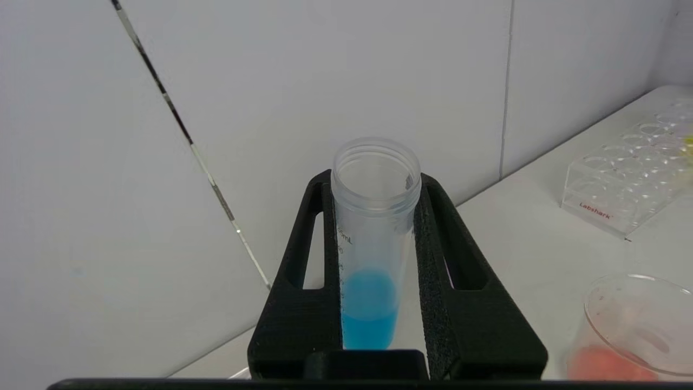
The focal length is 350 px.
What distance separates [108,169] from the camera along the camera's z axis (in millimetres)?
284

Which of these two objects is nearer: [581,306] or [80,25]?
[80,25]

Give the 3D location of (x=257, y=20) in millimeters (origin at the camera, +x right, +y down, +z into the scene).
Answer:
(-71, -143, 288)

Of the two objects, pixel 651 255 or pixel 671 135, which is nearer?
pixel 651 255

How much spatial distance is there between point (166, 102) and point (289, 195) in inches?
6.03

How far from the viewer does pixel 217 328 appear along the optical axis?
0.419 metres

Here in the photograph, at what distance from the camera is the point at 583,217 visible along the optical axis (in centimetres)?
45.5

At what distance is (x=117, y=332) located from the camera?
1.166 ft

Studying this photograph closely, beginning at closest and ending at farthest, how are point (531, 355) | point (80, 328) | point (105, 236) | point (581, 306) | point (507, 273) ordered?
1. point (531, 355)
2. point (105, 236)
3. point (80, 328)
4. point (581, 306)
5. point (507, 273)

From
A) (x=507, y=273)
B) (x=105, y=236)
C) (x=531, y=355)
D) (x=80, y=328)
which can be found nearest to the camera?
(x=531, y=355)

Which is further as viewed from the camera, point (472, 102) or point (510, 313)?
point (472, 102)

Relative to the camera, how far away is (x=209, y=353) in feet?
1.409

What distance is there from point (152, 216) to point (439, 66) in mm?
344

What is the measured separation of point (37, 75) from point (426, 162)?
400mm

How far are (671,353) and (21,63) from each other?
1.687 feet

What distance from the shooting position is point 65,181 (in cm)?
27.3

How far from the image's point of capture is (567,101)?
56.7 cm

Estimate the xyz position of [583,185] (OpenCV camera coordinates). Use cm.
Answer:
(30.4, -0.9, 43.9)

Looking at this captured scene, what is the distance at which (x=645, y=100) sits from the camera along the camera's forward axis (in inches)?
24.71

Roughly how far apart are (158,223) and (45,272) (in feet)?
0.315

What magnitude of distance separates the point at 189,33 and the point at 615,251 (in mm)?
508

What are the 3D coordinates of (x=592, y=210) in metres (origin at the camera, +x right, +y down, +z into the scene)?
(0.318, 0.024, 0.442)

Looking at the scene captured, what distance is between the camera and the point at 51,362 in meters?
0.336
